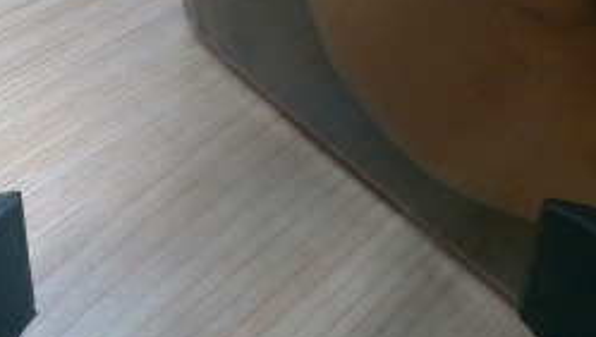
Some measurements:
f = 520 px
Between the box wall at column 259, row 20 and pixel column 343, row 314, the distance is 0.08m.
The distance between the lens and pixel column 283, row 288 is 0.14m.
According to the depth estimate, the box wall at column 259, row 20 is 0.15m from the camera.
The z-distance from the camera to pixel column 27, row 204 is 0.14m.
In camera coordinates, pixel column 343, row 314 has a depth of 0.14m.
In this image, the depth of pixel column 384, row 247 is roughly 0.15m.
